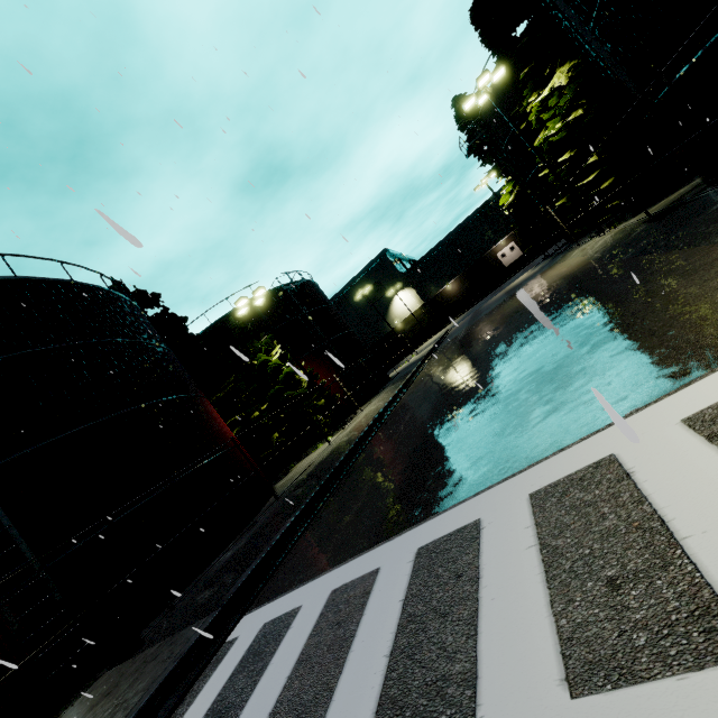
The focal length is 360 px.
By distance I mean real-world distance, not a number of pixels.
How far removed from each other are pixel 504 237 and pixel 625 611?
57093mm

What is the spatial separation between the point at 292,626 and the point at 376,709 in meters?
2.32

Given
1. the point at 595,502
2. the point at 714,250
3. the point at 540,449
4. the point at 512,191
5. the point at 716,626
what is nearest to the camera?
the point at 716,626

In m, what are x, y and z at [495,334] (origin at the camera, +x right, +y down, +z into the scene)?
(5.46, -0.97, 14.38)

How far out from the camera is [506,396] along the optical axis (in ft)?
21.7

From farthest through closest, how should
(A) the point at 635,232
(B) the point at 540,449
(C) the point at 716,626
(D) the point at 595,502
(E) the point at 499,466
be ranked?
1. (A) the point at 635,232
2. (E) the point at 499,466
3. (B) the point at 540,449
4. (D) the point at 595,502
5. (C) the point at 716,626

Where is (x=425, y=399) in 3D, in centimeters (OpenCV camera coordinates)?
(226, 139, 1215)

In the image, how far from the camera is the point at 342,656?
329 cm

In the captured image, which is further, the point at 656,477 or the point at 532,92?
the point at 532,92

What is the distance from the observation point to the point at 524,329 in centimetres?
1120

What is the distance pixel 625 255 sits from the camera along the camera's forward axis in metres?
10.5

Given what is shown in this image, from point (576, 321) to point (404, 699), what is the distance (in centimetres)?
773

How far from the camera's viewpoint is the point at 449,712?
215 cm

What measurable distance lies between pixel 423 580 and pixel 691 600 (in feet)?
7.10

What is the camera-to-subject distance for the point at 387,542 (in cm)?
470

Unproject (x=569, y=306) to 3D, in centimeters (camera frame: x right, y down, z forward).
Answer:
(566, -140, 966)

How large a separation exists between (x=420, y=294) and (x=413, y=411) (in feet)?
158

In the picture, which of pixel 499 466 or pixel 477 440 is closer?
pixel 499 466

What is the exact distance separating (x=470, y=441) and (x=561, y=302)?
7.36m

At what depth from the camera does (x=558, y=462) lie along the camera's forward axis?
3.66 m

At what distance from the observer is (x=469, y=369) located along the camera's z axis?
11547mm

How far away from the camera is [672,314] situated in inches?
192

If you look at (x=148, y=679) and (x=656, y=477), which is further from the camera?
(x=148, y=679)
